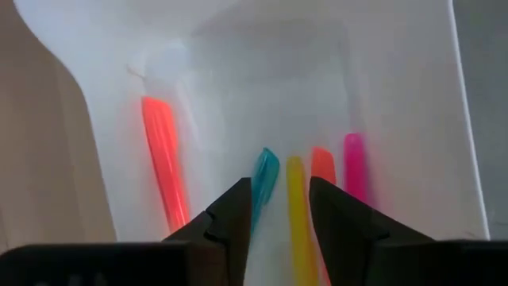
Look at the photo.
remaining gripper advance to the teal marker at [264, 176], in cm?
4.1

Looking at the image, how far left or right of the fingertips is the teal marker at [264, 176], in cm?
left 0.6

